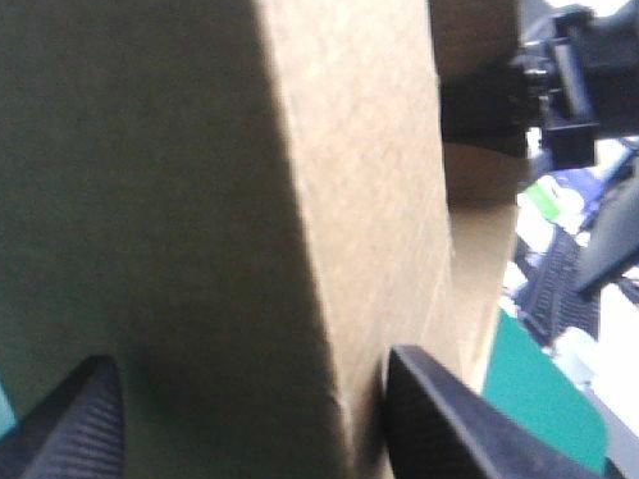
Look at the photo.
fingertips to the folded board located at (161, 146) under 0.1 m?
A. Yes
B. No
A.
